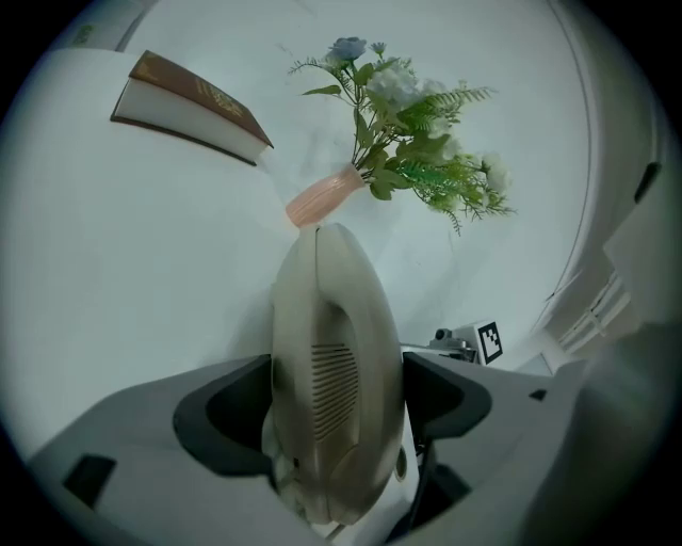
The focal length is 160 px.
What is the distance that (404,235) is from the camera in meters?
0.45

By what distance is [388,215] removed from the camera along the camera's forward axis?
41.2 cm

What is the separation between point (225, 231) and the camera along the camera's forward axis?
137mm

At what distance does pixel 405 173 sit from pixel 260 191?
210 millimetres

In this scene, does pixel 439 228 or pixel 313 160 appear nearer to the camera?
pixel 313 160

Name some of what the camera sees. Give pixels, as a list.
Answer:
- handset (336, 320)

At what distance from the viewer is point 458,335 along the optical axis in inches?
7.74

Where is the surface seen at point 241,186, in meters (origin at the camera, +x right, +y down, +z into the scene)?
(-0.133, -0.119, 0.183)

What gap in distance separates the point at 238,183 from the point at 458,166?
28.6 centimetres

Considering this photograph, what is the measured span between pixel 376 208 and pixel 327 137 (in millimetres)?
207

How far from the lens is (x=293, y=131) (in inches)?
10.68

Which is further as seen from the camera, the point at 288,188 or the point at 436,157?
the point at 288,188

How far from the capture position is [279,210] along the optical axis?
0.780 ft

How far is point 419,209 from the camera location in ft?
1.31

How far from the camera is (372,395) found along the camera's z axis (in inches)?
2.63

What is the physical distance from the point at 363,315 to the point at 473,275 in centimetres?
74.2

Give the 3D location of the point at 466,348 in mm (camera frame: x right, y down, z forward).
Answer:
(165, 97, 167)

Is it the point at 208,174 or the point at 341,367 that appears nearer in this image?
the point at 341,367
